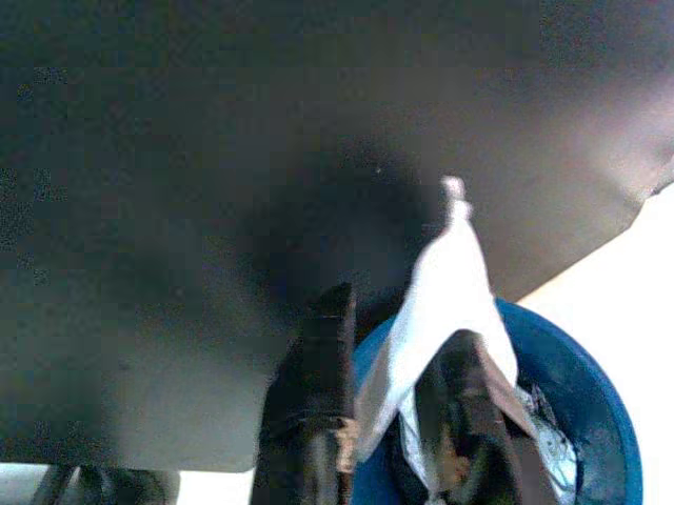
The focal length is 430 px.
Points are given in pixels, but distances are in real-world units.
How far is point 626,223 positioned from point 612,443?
0.408 meters

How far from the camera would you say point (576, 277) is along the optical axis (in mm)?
682

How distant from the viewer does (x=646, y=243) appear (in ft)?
2.221

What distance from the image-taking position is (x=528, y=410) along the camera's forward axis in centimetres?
49.2

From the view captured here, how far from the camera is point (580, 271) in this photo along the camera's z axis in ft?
2.245

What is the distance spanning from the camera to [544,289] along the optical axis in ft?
2.253

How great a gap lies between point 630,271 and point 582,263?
6.6cm

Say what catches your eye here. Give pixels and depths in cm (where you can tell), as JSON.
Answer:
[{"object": "scrap", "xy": [442, 280]}, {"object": "bin", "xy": [574, 384], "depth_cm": 43.0}]

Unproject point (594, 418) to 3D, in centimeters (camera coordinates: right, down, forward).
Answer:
(25.0, 16.8, 41.5)

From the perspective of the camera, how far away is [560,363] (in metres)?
0.432

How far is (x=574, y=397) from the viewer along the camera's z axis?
44.0cm

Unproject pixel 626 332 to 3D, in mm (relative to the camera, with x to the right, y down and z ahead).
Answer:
(426, 128, 629)

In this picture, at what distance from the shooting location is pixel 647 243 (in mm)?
677
